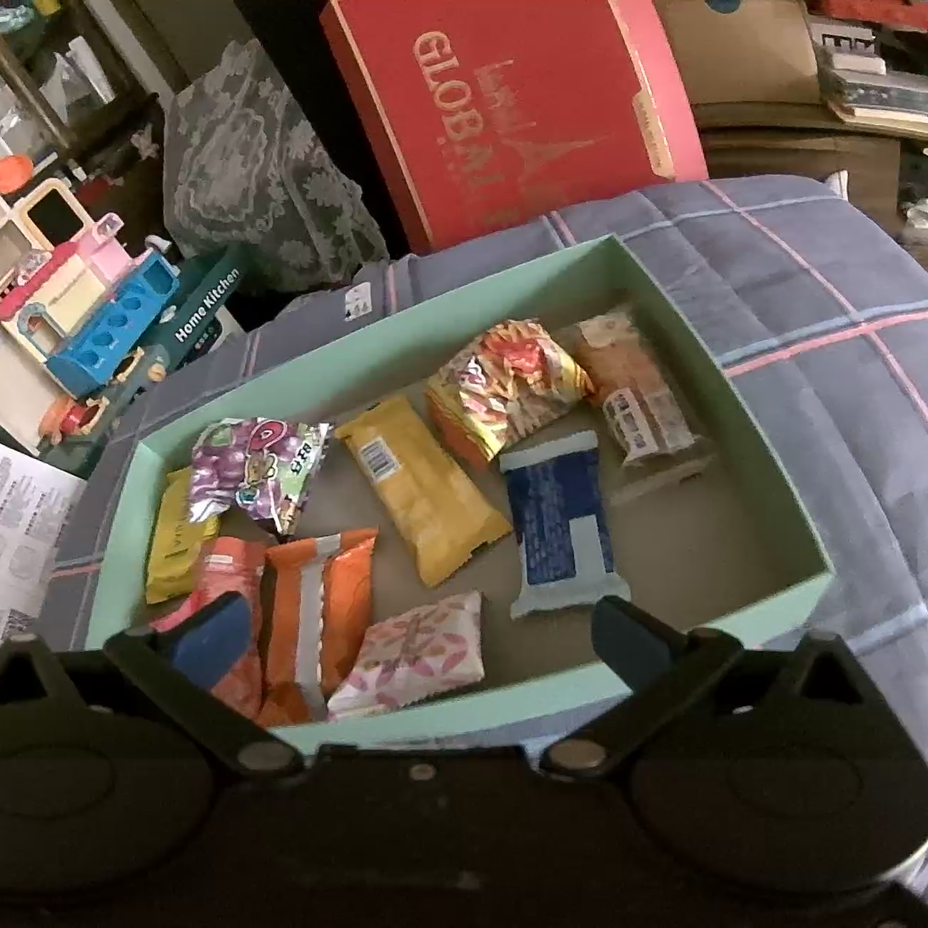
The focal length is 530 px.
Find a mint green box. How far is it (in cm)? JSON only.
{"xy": [571, 285], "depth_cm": 31.1}
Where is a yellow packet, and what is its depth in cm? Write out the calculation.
Pixel: (432, 500)
Edges: (386, 507), (457, 464)
Apparent span = sqrt((457 - 386)^2 + (507 - 464)^2) = 83 px
True span ≈ 4.6 cm
Distance = focal length * true span / apparent span = 530 * 4.6 / 83 = 29.4 cm
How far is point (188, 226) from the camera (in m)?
0.971
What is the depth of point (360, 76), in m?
0.449
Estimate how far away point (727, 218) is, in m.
0.340
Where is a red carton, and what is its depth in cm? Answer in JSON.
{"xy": [500, 114], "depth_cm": 44.1}
